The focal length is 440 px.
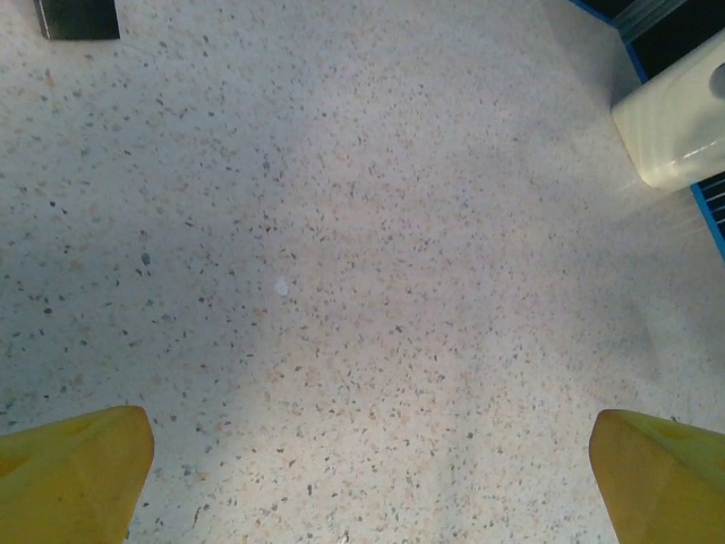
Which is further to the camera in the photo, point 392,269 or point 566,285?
point 566,285

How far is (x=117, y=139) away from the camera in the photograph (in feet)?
0.668

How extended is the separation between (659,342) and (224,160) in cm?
41.7

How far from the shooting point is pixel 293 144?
25.9 cm

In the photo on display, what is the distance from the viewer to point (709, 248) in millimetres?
575

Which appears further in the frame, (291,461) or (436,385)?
(436,385)

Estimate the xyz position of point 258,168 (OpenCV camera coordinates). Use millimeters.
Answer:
(-56, -56, 240)

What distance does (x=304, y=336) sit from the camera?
220mm

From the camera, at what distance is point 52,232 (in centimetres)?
17.6

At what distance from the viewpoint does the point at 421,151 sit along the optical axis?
0.321 m

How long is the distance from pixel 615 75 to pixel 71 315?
0.715 metres

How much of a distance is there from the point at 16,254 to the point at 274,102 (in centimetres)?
15.6

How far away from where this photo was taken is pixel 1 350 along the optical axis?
15.5 centimetres

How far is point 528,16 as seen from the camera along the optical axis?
523mm

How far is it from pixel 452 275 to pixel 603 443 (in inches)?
8.14

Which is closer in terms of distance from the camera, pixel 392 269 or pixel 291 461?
pixel 291 461

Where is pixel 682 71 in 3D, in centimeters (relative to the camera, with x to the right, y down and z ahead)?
(35.7, -22.2, 48.6)
